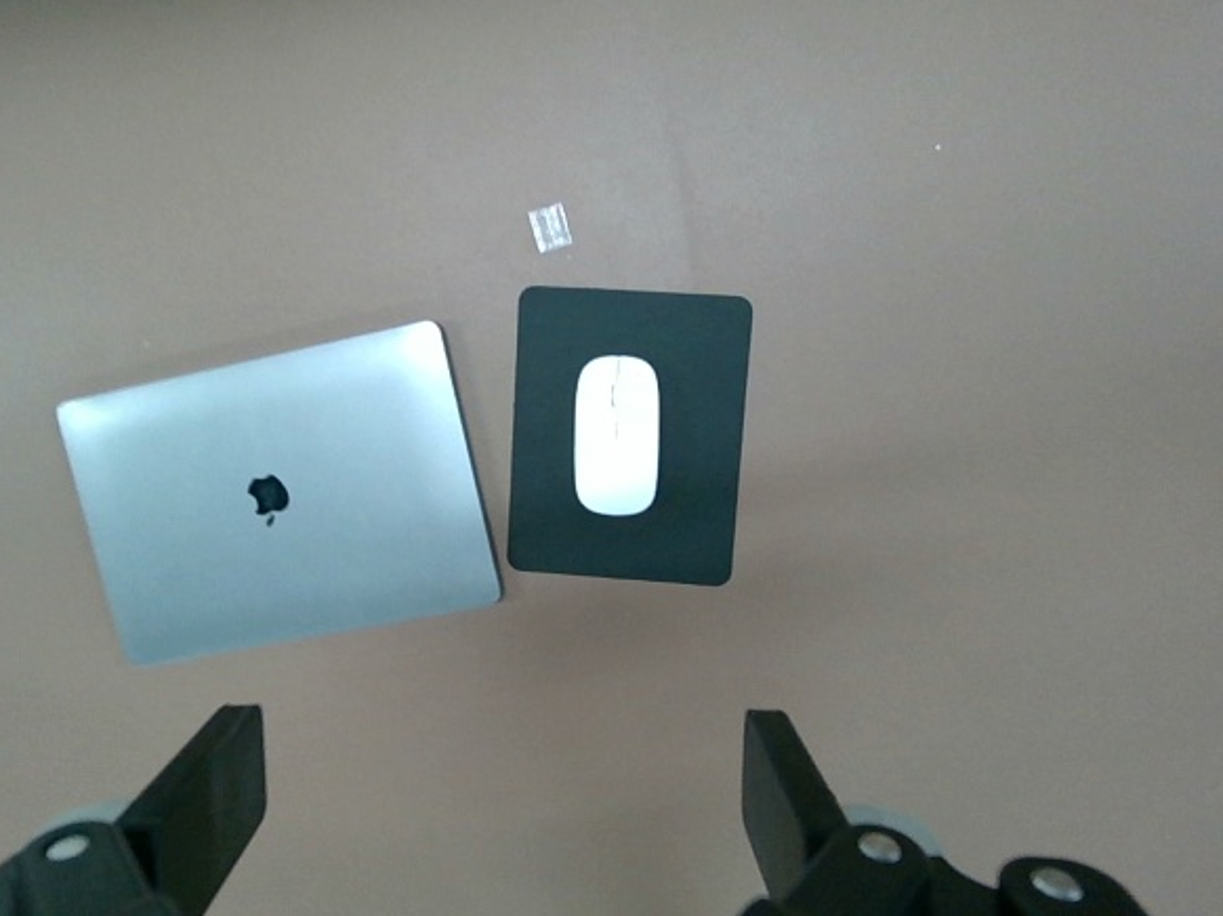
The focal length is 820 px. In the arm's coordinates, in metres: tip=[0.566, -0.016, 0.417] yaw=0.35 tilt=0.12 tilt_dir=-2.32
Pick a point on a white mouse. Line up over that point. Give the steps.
White mouse: pixel (614, 435)
Where the gripper would land: (608, 422)
Offset right in the image ≈ 0.004 m
Offset up in the image ≈ -0.010 m
Image right, in the arm's axes = (cos(yaw), sin(yaw)) = (cos(0.35), sin(0.35)) = (0.939, 0.343)
Image up, in the arm's axes = (-sin(yaw), cos(yaw)) = (-0.343, 0.939)
Move = offset right × image right + offset up × image up = 0.004 × (0.939, 0.343) + (-0.010) × (-0.343, 0.939) = (0.007, -0.008) m
Target = tip + move = (0.566, -0.016) + (0.007, -0.008) = (0.573, -0.024) m
Distance to move = √(0.007² + (-0.008)²) = 0.011 m
Already lined up (within 0.02 m)? 0.011 < 0.02, so yes
